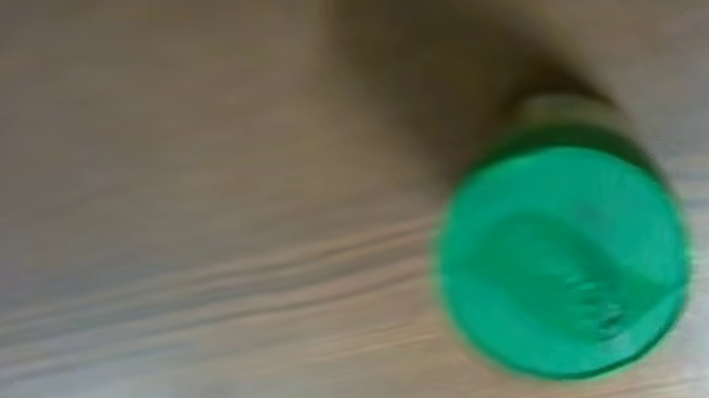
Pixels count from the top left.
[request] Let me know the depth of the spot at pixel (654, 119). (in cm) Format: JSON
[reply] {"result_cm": 20.6}
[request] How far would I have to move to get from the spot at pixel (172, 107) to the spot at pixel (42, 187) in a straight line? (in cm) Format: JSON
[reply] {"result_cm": 7.8}
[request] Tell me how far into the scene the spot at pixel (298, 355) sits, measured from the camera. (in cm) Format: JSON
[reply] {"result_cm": 28.1}
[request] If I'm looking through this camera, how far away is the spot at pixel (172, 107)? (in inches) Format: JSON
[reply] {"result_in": 10.3}
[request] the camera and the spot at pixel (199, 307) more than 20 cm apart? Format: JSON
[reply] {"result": true}
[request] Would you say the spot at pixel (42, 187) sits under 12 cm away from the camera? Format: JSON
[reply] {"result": false}
